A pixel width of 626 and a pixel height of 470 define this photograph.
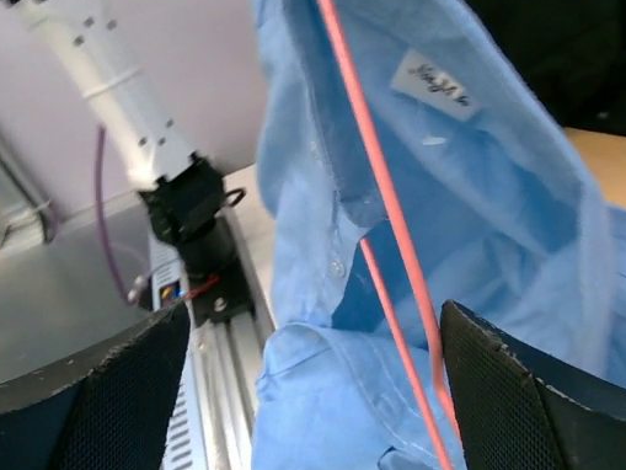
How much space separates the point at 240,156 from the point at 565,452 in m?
0.84

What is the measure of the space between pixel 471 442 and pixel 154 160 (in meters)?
0.44

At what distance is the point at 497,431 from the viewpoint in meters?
0.10

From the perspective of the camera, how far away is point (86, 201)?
836 mm

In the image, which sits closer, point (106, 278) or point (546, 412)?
point (546, 412)

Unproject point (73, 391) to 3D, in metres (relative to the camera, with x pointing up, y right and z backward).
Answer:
(-0.026, -0.040, -0.081)

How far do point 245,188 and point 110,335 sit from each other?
0.973 feet

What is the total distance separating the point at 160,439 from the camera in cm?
12.1

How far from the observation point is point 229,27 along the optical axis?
0.76m

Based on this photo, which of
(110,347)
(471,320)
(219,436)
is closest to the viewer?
(110,347)

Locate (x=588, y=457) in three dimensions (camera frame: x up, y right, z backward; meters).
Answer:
(-0.031, 0.039, -0.066)

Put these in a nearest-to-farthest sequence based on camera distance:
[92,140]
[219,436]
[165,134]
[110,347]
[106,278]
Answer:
[110,347]
[219,436]
[165,134]
[106,278]
[92,140]

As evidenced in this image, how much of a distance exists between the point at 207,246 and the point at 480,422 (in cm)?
49.0

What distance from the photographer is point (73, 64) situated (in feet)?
1.42

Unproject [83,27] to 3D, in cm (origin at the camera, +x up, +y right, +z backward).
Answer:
(17.9, -19.8, -42.0)

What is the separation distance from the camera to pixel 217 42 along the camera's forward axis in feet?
2.50

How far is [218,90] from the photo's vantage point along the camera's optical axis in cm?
80.4

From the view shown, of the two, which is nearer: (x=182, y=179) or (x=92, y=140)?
(x=182, y=179)

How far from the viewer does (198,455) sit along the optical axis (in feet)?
1.36

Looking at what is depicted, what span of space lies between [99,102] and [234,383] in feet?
0.97

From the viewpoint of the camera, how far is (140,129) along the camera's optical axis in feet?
1.56

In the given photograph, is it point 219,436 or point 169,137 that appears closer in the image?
point 219,436

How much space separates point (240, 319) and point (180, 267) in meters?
0.15
